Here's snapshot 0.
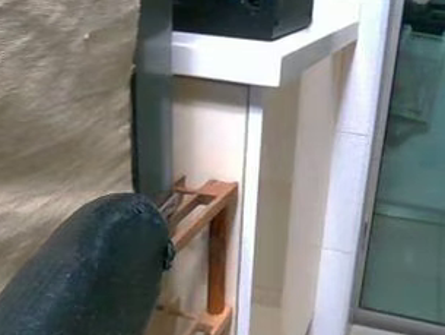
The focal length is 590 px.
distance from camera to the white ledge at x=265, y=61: 64.6 cm.
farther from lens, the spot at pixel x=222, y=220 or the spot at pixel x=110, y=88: The spot at pixel x=222, y=220.
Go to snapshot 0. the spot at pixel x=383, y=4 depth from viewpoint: 98.8 cm.
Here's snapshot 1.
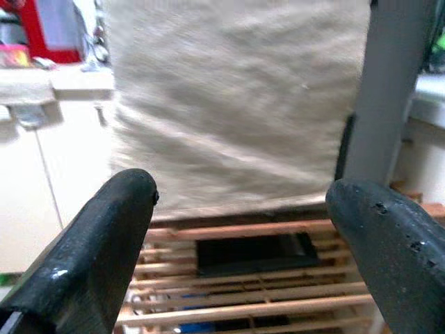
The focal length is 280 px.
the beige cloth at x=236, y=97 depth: 33.7 cm.
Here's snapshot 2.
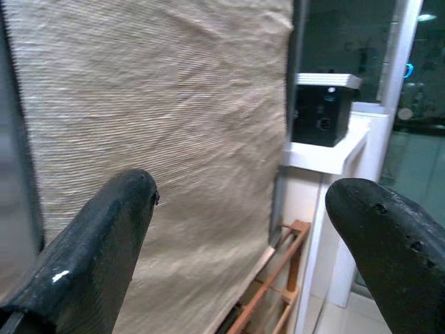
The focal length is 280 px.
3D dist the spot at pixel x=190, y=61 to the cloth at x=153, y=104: 4.8 cm.
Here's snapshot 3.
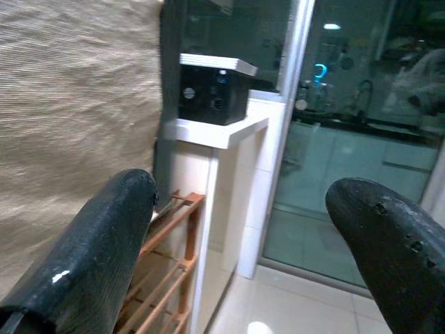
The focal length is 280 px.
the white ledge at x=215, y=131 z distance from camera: 63.2 cm.
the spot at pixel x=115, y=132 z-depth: 33.3 cm.
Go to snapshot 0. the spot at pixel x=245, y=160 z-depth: 70.7 cm.
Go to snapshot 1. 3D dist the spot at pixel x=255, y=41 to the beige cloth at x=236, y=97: 6.6 cm.
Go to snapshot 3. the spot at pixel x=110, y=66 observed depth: 30.5 cm.
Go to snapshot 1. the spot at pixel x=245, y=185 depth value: 38.8 cm.
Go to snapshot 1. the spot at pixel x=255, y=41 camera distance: 31.3 cm.
